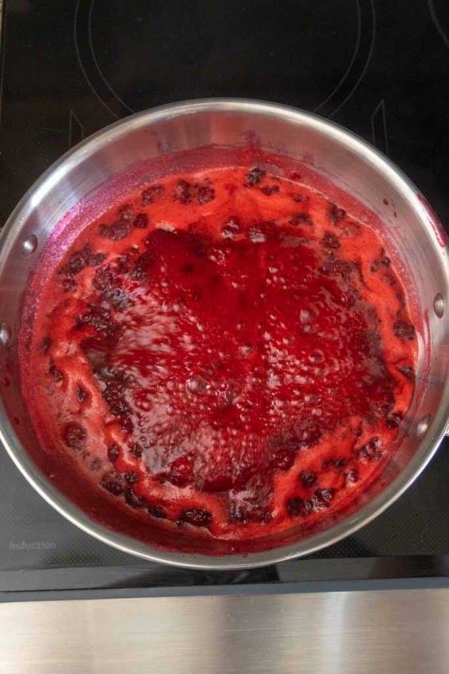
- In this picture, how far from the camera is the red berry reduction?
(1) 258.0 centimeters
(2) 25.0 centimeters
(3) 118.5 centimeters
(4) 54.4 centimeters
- 4
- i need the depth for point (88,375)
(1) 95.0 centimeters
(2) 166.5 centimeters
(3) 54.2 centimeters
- 3
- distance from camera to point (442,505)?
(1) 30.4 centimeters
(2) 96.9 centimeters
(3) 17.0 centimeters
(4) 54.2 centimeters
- 4
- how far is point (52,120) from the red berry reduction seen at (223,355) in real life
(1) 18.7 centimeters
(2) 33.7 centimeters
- 1
